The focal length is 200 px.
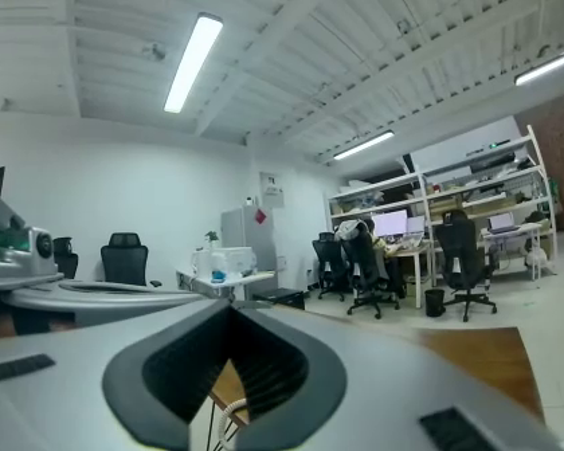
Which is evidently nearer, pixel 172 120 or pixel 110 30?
pixel 110 30

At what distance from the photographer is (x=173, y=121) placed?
7.843 ft

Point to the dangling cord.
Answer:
[226, 411]

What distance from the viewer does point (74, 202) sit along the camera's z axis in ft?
4.841

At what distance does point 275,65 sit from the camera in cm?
180.7

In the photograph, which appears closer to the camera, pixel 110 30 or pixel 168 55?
pixel 110 30

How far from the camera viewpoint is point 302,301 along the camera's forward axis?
2155 mm

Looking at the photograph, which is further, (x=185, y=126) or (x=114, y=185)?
(x=185, y=126)

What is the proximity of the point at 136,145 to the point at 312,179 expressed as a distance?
335.4cm

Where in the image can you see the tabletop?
[485,363]

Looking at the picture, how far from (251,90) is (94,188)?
2.267 metres

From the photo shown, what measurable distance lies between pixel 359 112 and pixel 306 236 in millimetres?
2309

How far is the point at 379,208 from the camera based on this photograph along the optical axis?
11.717ft

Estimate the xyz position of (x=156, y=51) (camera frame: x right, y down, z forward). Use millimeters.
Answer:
(-870, -1305, 980)

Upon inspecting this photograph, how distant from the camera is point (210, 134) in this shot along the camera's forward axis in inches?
113.88

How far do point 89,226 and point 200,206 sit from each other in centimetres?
143.0

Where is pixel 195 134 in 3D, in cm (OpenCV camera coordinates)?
(-124.4, -134.6, 259.9)

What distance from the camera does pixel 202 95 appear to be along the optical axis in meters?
2.032

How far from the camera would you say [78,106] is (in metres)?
1.299
